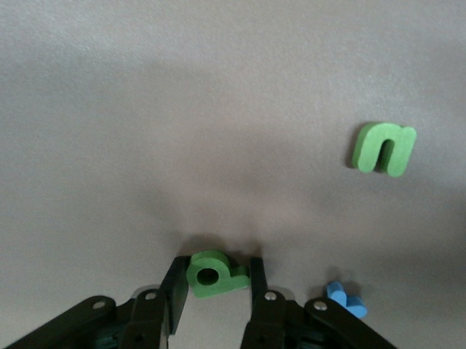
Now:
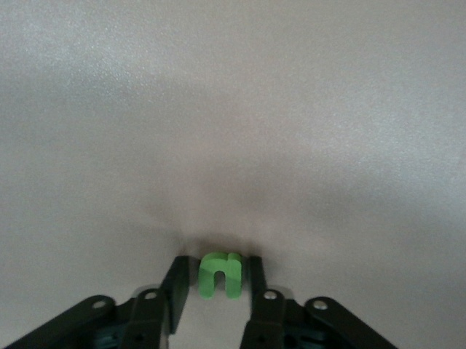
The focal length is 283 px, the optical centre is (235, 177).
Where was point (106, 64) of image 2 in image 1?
out of view
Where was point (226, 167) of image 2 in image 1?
[387, 15]
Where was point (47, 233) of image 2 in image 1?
[168, 112]
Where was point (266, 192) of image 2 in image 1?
[431, 45]
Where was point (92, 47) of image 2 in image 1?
out of view
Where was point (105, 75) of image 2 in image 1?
out of view
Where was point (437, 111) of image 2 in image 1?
out of view
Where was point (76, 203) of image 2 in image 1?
[203, 71]
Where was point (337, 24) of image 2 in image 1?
out of view
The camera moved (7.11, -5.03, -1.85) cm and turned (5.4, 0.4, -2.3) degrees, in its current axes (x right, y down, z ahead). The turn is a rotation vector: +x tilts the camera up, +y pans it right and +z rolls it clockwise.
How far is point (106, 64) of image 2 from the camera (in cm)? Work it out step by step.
Same point in image 1: out of view, so can't triangulate
Depth by eye ≈ 13.6 cm
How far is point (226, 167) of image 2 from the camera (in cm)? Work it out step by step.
Same point in image 1: (387, 15)
Lens distortion: small
Without the rotation = (387, 15) rotated by (-5.4, -0.4, 2.3) degrees = (383, 55)
Shift in x = 383 - 226 = 157 px
Pixels from centre = 383 - 235 = 148 px
Depth = (focal length * move right - pixels from centre * move ahead) / shift = (283 * 7.11 - 148 * (-1.85)) / 157 = (2012.13 - (-273.8)) / 157 = 2285.93 / 157 = 14.6 cm
